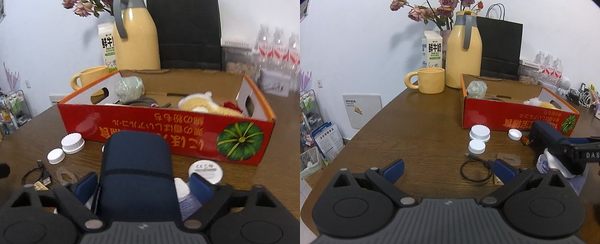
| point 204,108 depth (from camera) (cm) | 20.8 |
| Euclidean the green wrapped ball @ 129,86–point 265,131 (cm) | 29.5 |
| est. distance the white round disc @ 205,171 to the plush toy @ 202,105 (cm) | 8.3 |
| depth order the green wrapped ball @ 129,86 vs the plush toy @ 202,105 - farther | green wrapped ball |
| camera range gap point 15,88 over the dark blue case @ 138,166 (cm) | 135.0 |
